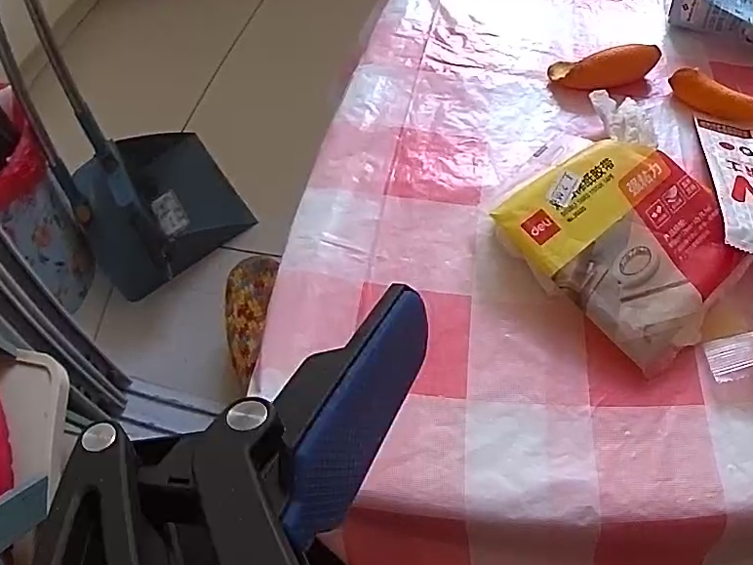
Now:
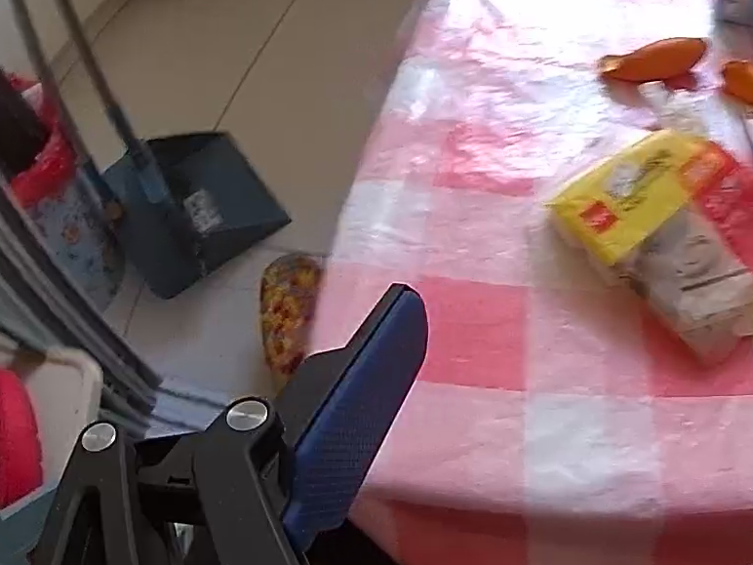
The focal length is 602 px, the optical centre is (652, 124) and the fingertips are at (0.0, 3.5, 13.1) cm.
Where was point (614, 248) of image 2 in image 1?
[555, 259]
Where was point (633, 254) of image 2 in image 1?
[573, 265]
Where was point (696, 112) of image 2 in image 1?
[645, 120]
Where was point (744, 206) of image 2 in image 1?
[687, 216]
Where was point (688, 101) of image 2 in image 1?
[636, 110]
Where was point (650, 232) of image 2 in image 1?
[590, 243]
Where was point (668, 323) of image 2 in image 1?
[607, 334]
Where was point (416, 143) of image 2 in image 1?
[367, 151]
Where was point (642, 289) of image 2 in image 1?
[581, 300]
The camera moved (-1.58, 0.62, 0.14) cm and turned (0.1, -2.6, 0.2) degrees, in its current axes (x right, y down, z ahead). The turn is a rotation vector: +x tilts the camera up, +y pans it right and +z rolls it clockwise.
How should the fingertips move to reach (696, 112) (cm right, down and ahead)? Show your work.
Match in image 1: (645, 120)
Lens distortion: small
Corrected for the turn = (645, 120) rotated by (-0.1, 2.6, -0.2) degrees = (672, 121)
Shift in x = 672 − 696 = -24 px
Pixels from centre = 672 − 652 = 20 px
Depth = (focal length × move right − pixels from centre × move ahead) / shift = (602 × (-1.58) − 20 × 0.14) / (-24) = (-951.16 − 2.8) / (-24) = -953.96 / (-24) = 39.7 cm
Right of the camera = (x − centre x) × depth / focal length = (696 − 652) × 39.7 / 602 = 2.9 cm
Down from the camera = (y − centre y) × depth / focal length = (112 − 124) × 39.7 / 602 = -0.8 cm
From the fingertips = (right, down, depth) − fingertips = (2.9, -0.8, 39.7) − (0.0, 3.5, 13.1) = (2.9, -4.3, 26.6) cm
Between the fingers? no
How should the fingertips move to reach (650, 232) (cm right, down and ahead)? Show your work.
Match in image 1: (590, 243)
Lens distortion: small
Corrected for the turn = (590, 243) rotated by (-0.1, 2.6, -0.2) degrees = (618, 244)
Shift in x = 618 − 650 = -32 px
Pixels from centre = 618 − 652 = -34 px
Depth = (focal length × move right − pixels from centre × move ahead) / shift = (602 × (-1.58) − (-34) × 0.14) / (-32) = (-951.16 − (-4.76)) / (-32) = -946.4 / (-32) = 29.6 cm
Right of the camera = (x − centre x) × depth / focal length = (650 − 652) × 29.6 / 602 = -0.1 cm
Down from the camera = (y − centre y) × depth / focal length = (232 − 124) × 29.6 / 602 = 5.3 cm
From the fingertips = (right, down, depth) − fingertips = (-0.1, 5.3, 29.6) − (0.0, 3.5, 13.1) = (-0.1, 1.8, 16.5) cm
Between the fingers? no
